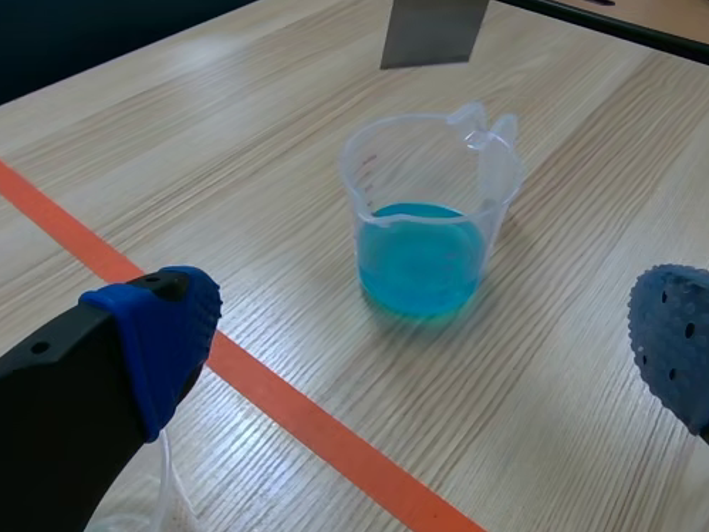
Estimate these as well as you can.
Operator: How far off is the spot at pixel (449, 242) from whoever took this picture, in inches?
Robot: approximately 11.2 inches
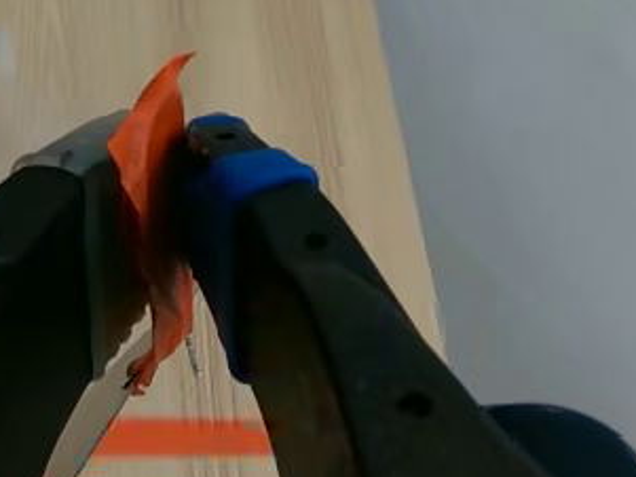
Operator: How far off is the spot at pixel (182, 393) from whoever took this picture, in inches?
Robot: approximately 18.8 inches
